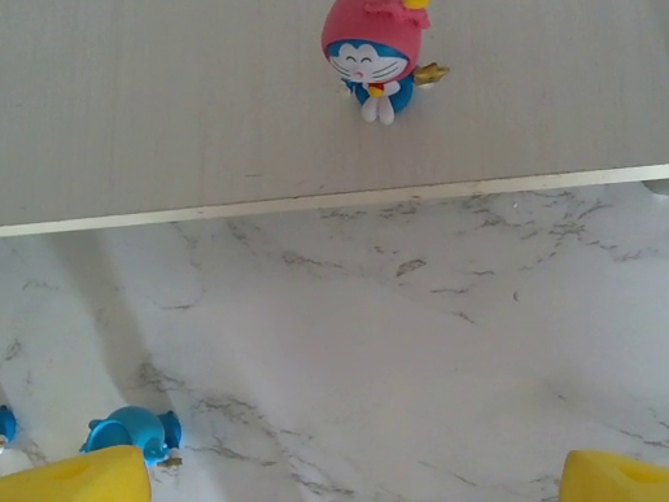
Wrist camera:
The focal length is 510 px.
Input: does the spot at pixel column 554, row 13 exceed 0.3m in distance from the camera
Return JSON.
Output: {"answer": false}
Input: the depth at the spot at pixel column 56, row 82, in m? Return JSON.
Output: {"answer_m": 0.224}
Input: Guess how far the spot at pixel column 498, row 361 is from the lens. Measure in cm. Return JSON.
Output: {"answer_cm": 21.8}
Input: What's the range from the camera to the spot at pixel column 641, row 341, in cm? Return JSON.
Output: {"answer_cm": 20.5}
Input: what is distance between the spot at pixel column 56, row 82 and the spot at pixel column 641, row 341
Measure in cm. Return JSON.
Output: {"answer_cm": 27.0}
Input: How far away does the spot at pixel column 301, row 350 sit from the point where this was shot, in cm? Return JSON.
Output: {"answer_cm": 24.2}
